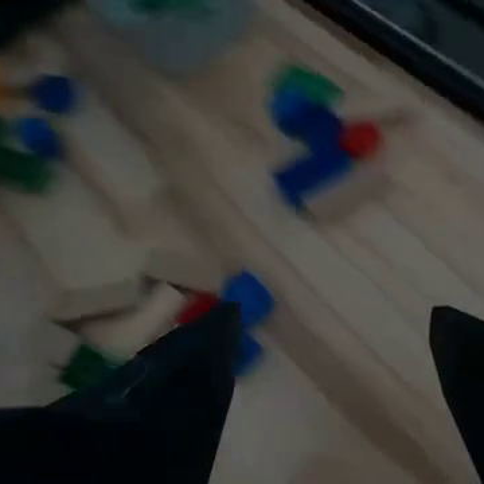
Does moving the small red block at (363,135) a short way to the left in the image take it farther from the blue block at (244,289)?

no

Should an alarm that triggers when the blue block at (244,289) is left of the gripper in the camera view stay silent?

no

